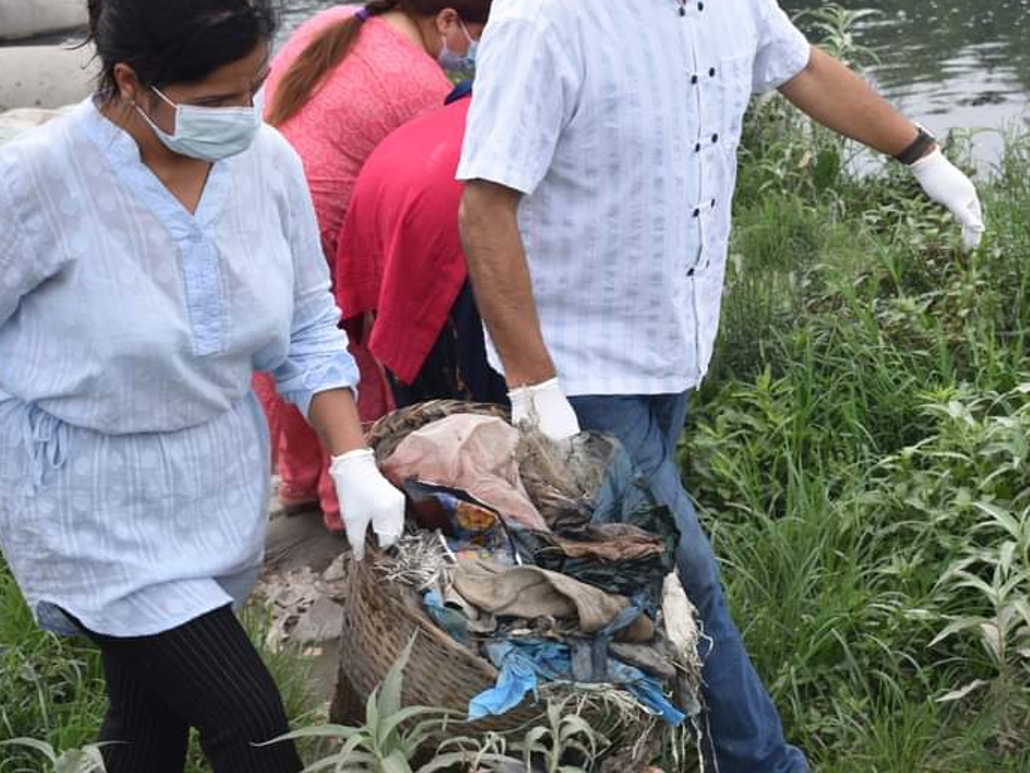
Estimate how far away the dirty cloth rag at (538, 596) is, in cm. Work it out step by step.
Endpoints: (449, 577), (650, 621)
Physical size ~ 29.6 cm
Size in pixels = sqrt((650 - 449)**2 + (621 - 577)**2) = 206 px
Focal length ~ 1790 px
Depth = focal length * physical size / size in pixels = 1790 * 29.6 / 206 = 257.2 cm
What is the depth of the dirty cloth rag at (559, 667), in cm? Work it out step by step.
Endpoints: (468, 706), (684, 711)
Physical size ~ 30.6 cm
Size in pixels = sqrt((684 - 468)**2 + (711 - 706)**2) = 216 px
Depth = focal length * physical size / size in pixels = 1790 * 30.6 / 216 = 253.6 cm
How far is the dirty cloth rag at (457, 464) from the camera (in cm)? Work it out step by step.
Endpoints: (381, 464), (547, 525)
Physical size ~ 28.0 cm
Size in pixels = sqrt((547 - 381)**2 + (525 - 464)**2) = 177 px
Depth = focal length * physical size / size in pixels = 1790 * 28.0 / 177 = 283.2 cm
